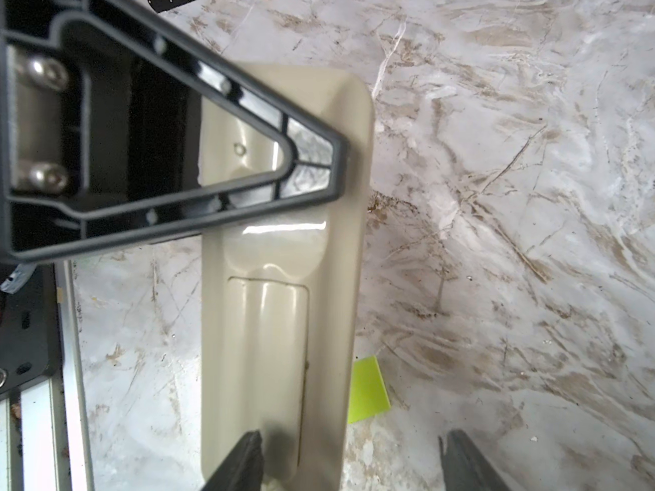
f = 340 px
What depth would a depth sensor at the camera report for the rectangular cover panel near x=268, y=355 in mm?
97mm.
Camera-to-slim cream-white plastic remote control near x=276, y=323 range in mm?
96mm.
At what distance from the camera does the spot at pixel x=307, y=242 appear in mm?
94mm.
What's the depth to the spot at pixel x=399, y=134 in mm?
302mm.
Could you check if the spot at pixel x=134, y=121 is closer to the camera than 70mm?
No.
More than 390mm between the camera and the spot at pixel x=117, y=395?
No.
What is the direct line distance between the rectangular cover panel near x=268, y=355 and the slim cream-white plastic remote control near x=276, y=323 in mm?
9mm.
